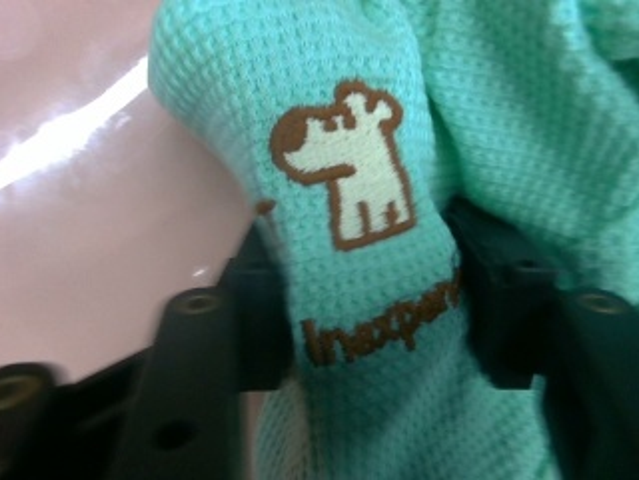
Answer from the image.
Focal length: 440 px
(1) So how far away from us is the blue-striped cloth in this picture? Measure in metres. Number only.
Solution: no blue-striped cloth visible
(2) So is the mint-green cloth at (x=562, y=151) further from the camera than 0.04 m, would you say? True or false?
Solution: true
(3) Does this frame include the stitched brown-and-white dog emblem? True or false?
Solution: true
